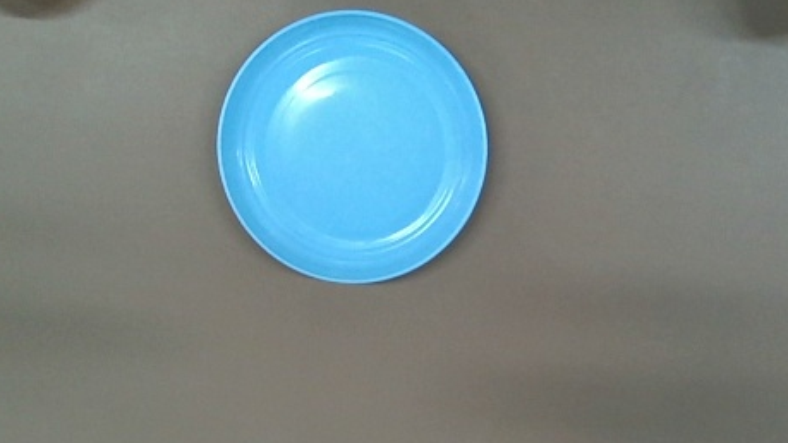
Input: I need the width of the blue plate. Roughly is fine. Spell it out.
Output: twenty centimetres
